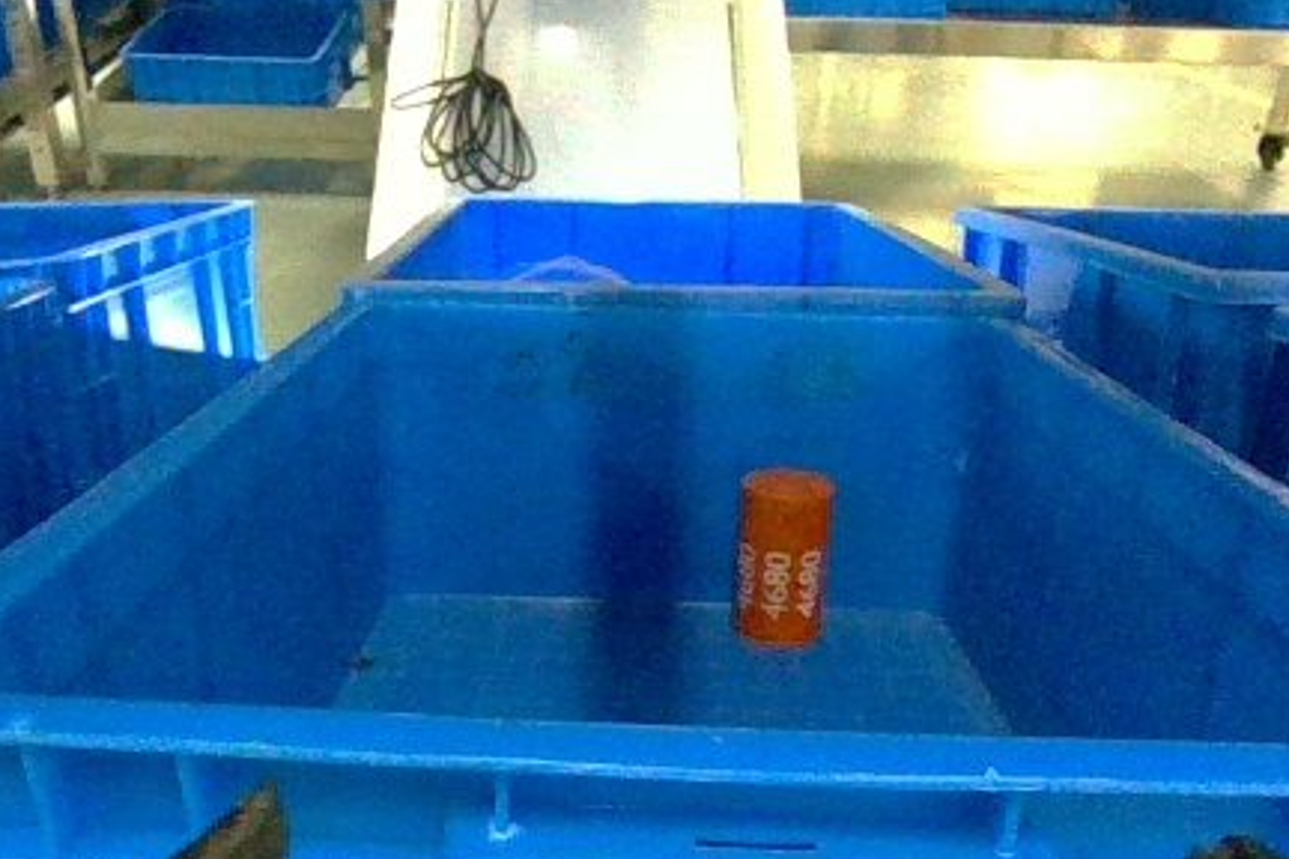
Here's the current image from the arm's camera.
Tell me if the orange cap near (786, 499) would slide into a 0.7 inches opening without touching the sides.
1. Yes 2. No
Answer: 2. No
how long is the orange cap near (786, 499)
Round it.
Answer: 3 inches
